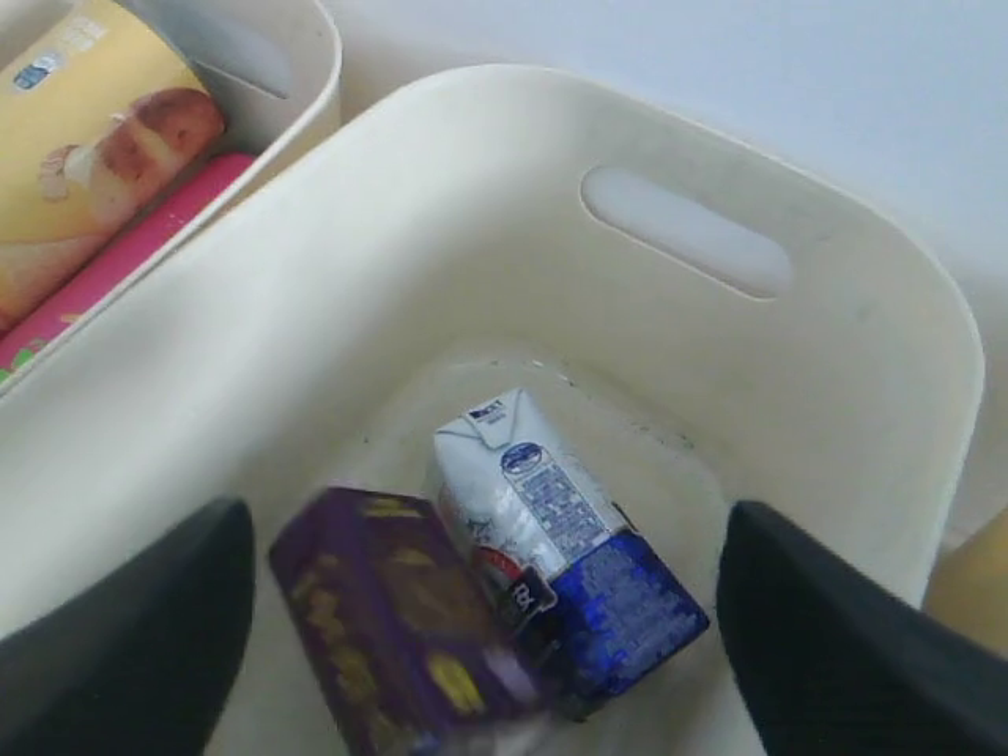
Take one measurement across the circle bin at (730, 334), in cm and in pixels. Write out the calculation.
True size ≈ 21.6 cm
Edges: (51, 356), (974, 325)
Size in pixels = √((974 − 51)² + (356 − 325)²) = 924 px
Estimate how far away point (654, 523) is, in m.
0.303
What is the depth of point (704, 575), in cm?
10.9
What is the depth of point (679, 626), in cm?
23.9
